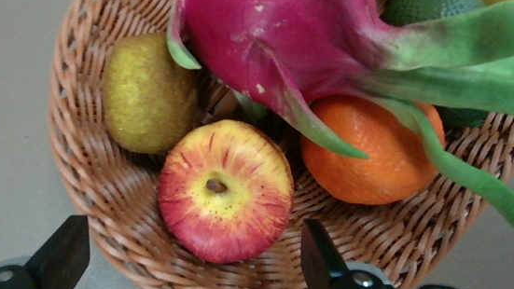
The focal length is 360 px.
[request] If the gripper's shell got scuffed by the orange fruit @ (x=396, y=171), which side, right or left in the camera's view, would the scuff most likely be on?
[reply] Right
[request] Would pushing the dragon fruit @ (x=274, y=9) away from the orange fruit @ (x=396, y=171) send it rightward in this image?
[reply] No
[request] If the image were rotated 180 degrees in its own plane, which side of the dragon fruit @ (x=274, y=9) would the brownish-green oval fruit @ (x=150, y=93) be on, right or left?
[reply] Right
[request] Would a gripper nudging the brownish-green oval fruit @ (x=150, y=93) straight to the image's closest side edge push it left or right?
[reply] Left
